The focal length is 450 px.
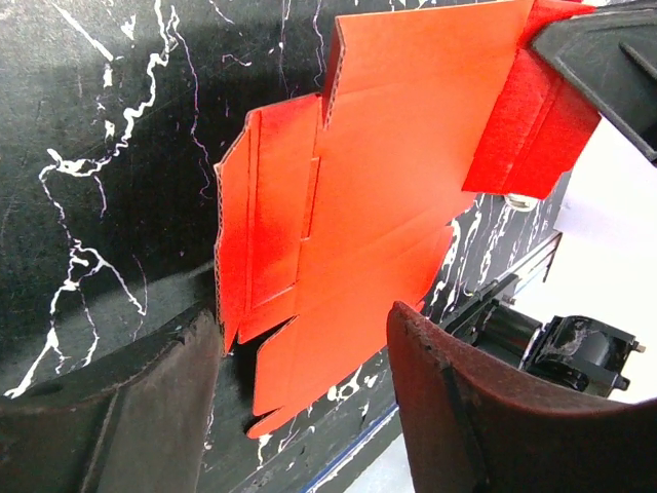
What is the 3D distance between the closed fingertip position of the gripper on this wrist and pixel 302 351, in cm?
9.1

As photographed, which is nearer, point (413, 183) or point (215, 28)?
point (215, 28)

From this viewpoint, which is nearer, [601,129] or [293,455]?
[293,455]

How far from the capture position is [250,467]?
0.863 feet

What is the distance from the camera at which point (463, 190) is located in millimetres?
258

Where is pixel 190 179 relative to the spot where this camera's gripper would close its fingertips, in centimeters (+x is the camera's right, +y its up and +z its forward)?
(-4.1, 4.4, 1.0)

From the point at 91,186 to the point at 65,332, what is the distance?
5.0 cm

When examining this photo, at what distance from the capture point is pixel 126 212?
0.474 feet

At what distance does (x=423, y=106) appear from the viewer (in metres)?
0.182

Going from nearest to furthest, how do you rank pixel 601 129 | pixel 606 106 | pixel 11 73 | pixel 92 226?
pixel 11 73 → pixel 92 226 → pixel 606 106 → pixel 601 129

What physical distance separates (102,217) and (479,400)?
0.404 feet

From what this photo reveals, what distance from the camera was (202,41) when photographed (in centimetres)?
14.5

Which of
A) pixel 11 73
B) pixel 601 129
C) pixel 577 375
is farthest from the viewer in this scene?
pixel 601 129

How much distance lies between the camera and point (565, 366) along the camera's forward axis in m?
0.446

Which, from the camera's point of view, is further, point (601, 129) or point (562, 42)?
point (601, 129)

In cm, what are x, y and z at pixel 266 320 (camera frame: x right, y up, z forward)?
(-2.6, -3.1, 18.6)

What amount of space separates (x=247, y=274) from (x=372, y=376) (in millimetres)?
227

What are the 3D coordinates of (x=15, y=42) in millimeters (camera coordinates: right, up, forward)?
(-78, 51, 106)

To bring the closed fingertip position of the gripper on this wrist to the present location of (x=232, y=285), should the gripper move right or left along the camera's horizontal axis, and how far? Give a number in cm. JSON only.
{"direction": "left", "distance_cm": 2.5}

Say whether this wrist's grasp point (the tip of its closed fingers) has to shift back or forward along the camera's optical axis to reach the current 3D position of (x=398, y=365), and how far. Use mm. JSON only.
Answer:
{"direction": "back", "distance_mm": 21}

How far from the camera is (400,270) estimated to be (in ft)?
0.874

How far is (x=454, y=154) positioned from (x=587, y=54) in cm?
7.0

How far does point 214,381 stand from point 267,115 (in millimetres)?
81

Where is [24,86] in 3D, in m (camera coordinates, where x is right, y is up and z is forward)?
(-0.078, 0.041, 0.110)

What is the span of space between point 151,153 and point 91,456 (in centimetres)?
10.8

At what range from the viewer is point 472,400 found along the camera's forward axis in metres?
0.072

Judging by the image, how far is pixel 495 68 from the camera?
0.669 feet
